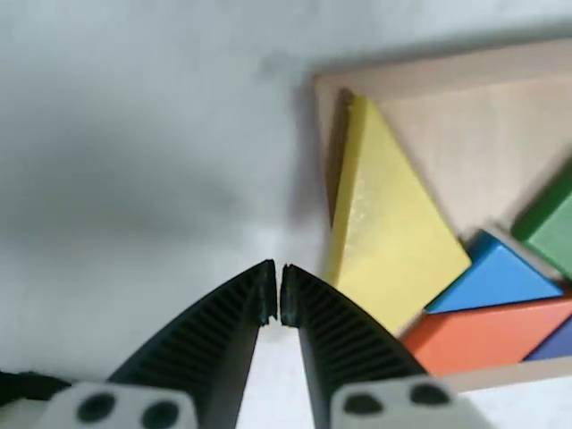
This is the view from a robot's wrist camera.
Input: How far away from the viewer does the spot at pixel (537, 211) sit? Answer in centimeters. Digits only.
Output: 13.1
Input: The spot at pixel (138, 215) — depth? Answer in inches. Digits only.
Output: 5.1
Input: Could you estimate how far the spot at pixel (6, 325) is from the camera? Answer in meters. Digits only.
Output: 0.141
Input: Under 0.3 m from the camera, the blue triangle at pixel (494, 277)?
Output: Yes
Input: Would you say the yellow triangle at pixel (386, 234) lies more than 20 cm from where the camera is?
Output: No
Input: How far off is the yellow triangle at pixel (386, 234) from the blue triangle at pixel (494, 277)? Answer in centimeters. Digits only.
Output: 4.0
